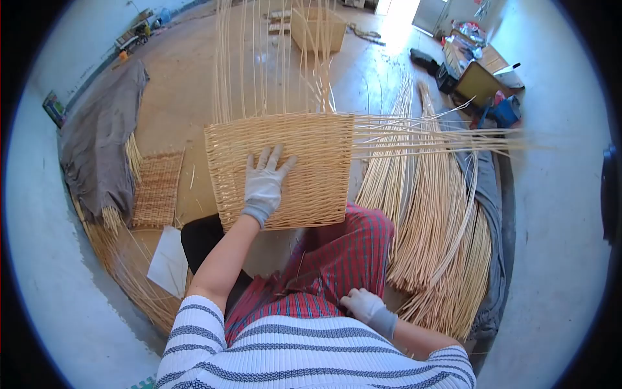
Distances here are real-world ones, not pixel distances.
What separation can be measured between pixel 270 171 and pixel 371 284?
41.0cm

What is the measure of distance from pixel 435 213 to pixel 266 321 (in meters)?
0.99

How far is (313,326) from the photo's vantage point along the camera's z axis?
27.6 centimetres

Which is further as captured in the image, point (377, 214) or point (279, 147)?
point (377, 214)

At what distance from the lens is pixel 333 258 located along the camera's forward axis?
586 millimetres

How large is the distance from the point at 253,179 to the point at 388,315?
0.45 metres

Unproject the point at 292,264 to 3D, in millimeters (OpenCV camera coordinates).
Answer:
(-70, 250, 684)

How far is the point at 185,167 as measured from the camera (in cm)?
101.6

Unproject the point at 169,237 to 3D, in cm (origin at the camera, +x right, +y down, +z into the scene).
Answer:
(-74.6, 22.5, 83.1)

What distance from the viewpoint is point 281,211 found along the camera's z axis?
0.59 metres

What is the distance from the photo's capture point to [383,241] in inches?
20.93

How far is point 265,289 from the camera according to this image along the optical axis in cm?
54.3

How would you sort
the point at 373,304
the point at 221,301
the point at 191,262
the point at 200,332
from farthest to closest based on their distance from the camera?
the point at 191,262 > the point at 373,304 > the point at 221,301 > the point at 200,332

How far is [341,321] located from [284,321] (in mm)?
97

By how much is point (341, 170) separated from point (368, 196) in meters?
0.53

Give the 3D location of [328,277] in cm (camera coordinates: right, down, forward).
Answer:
(4.9, 24.6, 55.1)

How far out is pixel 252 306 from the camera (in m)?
0.47

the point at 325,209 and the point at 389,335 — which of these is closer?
the point at 389,335

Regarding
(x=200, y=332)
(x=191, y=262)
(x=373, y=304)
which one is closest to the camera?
(x=200, y=332)

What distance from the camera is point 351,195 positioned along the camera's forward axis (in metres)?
1.05

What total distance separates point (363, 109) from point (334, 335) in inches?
53.38

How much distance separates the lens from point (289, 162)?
50.7cm

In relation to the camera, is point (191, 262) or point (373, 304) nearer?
point (373, 304)
